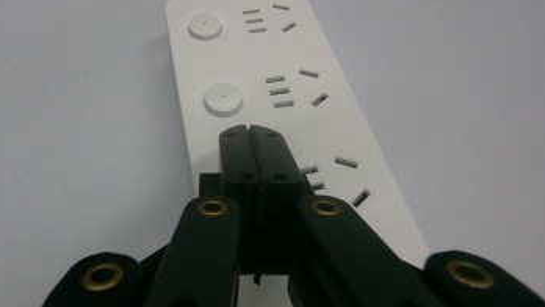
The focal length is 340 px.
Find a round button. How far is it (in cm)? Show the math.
Pixel: (204, 24)
Opposite edges: (188, 27), (221, 27)
Span in pixels = 221 - 188 = 33 px
Real span ≈ 1.4 cm
Depth = focal length × real span / span in pixels = 340 × 1.4 / 33 = 14.4 cm
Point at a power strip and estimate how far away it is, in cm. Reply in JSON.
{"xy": [259, 74], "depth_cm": 14.0}
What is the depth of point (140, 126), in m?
0.164
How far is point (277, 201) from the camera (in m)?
0.081
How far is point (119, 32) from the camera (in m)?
0.196
